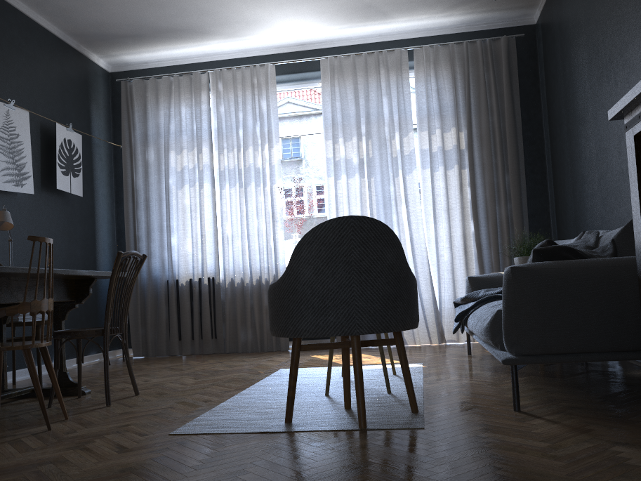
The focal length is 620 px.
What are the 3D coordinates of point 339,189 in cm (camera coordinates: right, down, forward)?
(18, -48, 587)

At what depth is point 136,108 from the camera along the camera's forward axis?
6294mm

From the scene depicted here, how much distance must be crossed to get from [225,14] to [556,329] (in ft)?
13.9

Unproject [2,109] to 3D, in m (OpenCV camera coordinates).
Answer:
(-2.35, -0.96, 4.66)

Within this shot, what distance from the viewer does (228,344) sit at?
19.5 ft

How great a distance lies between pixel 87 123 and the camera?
6049 mm

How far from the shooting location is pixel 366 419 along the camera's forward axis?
92.4 inches

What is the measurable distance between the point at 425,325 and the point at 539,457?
3.81m

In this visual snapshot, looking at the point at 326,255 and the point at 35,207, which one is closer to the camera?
the point at 326,255

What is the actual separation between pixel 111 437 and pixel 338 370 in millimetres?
1926

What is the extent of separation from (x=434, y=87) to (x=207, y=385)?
3566mm

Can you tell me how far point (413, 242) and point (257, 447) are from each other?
3.77 m

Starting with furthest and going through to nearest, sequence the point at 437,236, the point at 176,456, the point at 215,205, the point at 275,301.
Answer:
the point at 215,205 → the point at 437,236 → the point at 275,301 → the point at 176,456

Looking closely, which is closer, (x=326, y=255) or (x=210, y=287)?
(x=326, y=255)

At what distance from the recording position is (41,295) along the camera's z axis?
3427 mm

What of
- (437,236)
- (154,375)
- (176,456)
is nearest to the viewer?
(176,456)

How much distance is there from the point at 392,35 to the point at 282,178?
177 centimetres

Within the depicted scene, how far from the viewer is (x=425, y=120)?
19.1 ft

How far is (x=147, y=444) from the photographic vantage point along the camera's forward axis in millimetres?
2310

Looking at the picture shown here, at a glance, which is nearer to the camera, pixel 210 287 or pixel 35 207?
pixel 35 207

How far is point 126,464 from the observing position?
203cm

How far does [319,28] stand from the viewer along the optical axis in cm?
589

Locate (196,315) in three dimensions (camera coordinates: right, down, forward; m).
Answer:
(-1.20, 0.73, 6.04)
